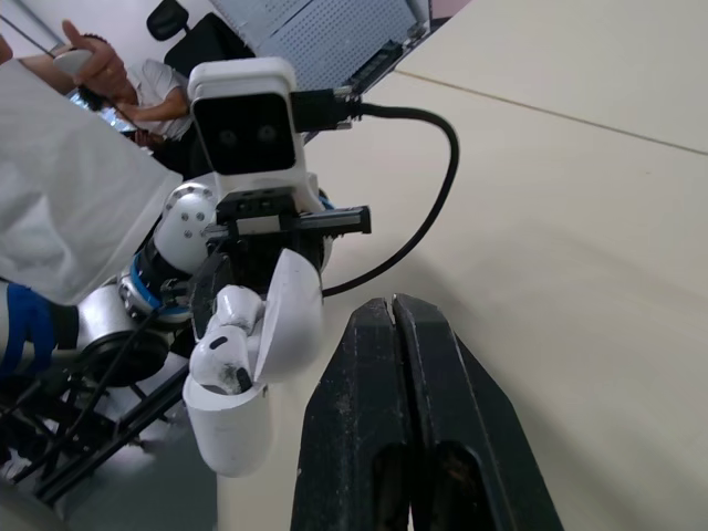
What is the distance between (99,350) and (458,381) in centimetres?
33.5

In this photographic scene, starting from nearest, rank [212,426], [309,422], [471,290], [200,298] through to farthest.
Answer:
[309,422] → [212,426] → [200,298] → [471,290]

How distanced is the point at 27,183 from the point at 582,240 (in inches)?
33.30

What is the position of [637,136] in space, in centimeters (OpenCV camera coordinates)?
(20.2, -9.4, 30.6)

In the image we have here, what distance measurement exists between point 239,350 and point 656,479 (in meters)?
0.178

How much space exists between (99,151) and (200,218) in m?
0.664

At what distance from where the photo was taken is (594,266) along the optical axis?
10.12 inches

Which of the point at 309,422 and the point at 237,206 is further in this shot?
the point at 237,206

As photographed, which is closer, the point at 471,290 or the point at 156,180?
the point at 471,290

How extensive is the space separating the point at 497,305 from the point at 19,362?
354 mm

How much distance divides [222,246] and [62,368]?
252 millimetres

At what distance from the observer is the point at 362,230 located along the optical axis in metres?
0.192

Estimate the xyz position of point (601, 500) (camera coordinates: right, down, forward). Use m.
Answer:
(0.104, 0.098, 0.181)

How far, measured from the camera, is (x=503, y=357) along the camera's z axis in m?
0.252

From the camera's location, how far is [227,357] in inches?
4.21

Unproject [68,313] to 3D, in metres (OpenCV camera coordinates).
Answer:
(-0.233, 0.037, 0.347)

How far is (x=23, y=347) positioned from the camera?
327mm

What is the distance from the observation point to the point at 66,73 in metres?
0.887

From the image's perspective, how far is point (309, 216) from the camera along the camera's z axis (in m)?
0.194

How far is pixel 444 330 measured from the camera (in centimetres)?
7.5

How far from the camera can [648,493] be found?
0.569 feet

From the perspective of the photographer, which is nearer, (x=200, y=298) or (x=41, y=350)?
(x=200, y=298)

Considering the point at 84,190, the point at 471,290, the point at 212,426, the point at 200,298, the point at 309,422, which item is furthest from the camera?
the point at 84,190
